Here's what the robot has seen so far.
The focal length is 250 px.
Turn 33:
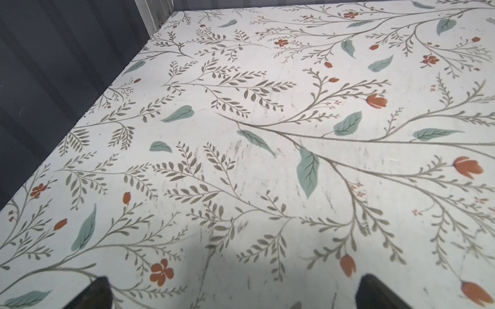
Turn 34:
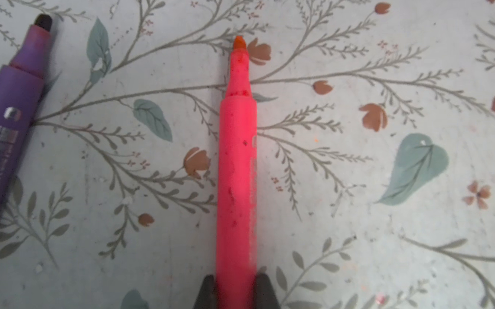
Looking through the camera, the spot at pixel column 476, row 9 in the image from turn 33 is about twenty-seven centimetres away.
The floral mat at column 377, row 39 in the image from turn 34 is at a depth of eleven centimetres.
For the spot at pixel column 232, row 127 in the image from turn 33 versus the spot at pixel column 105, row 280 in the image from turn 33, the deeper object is the spot at pixel column 232, row 127 in the image from turn 33.
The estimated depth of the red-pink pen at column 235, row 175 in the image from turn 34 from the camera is nine centimetres.
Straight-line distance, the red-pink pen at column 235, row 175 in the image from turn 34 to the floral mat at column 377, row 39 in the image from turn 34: nine centimetres.
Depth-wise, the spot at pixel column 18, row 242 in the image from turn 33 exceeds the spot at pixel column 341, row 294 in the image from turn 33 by four centimetres.
